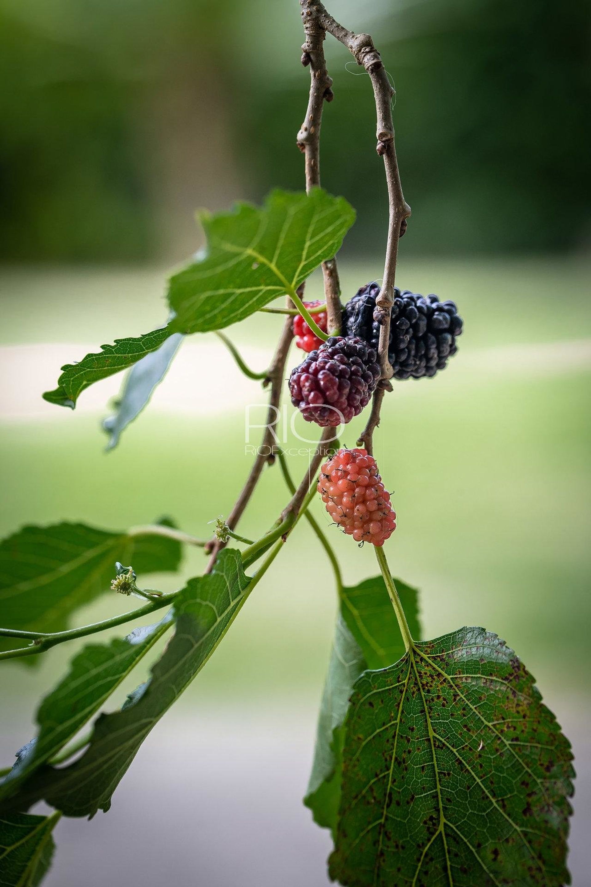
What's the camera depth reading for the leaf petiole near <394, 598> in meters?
0.190 metres
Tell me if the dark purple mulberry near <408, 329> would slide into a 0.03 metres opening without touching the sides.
yes
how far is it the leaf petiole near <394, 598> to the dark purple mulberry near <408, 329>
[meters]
0.054 metres
